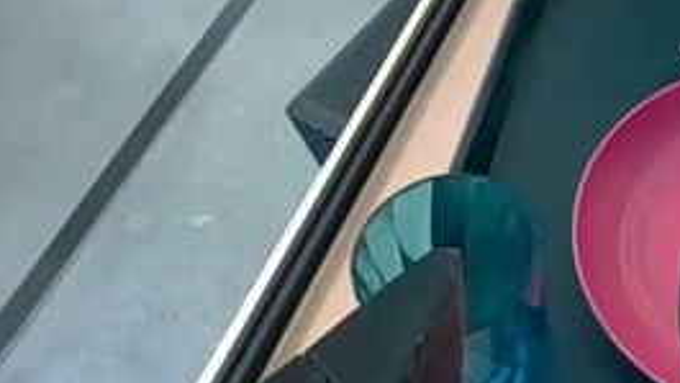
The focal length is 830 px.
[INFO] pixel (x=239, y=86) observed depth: 2.25 metres
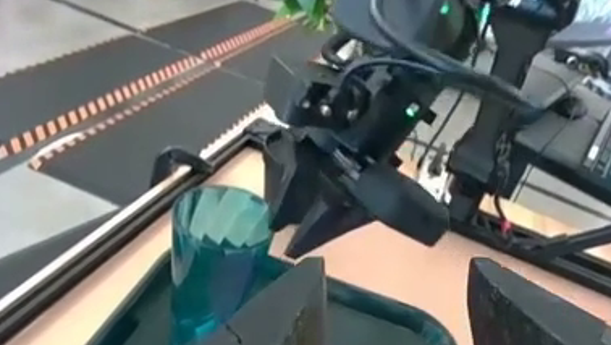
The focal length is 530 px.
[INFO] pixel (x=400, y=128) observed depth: 0.36 metres
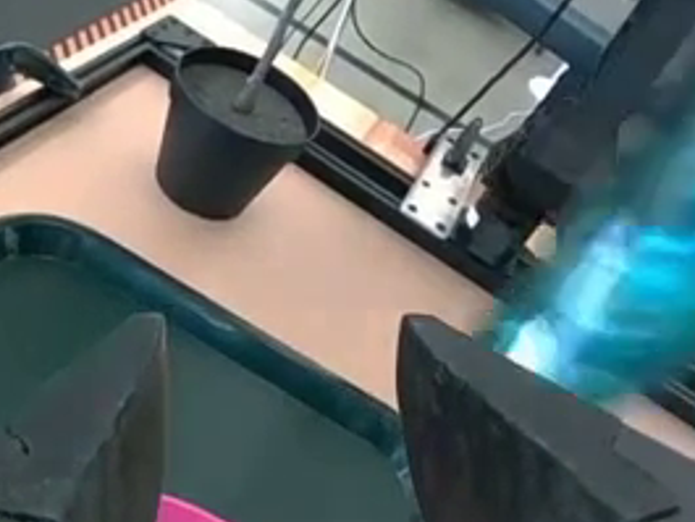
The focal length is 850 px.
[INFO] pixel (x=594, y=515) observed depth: 0.07 metres
